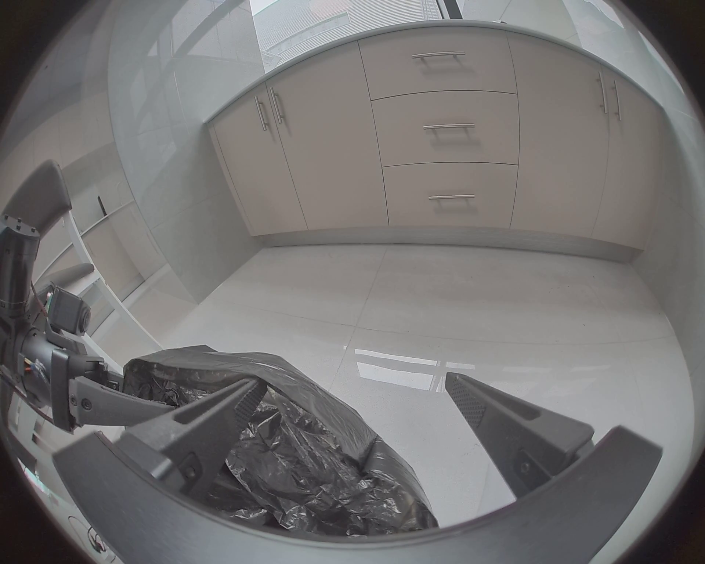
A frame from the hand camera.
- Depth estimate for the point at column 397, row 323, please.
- 0.484 m
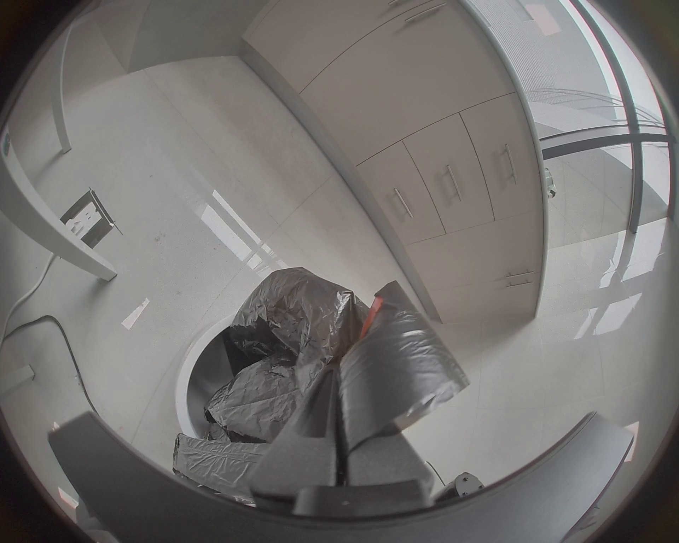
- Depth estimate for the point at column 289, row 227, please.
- 0.553 m
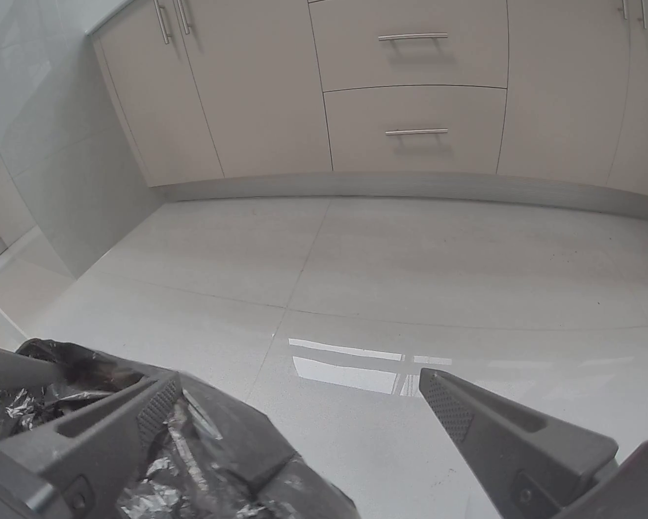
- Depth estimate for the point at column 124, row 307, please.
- 0.526 m
